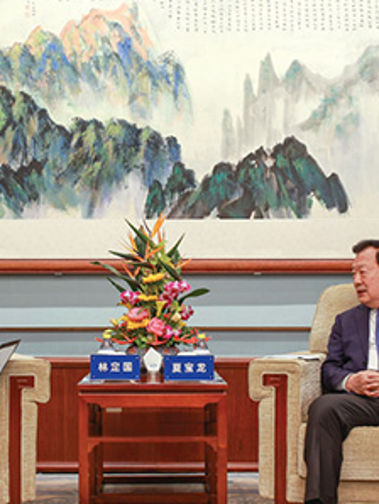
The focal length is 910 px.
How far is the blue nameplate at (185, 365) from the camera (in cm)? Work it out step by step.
Edges: (162, 366), (214, 366)
Actual span ≈ 19.7 cm
Span in pixels = 214 - 162 = 52 px
Depth = focal length * actual span / span in pixels = 910 * 19.7 / 52 = 344.8 cm
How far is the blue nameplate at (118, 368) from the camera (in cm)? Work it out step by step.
Edges: (89, 367), (140, 367)
Actual span ≈ 19.5 cm
Span in pixels = 140 - 89 = 51 px
Depth = focal length * actual span / span in pixels = 910 * 19.5 / 51 = 347.9 cm
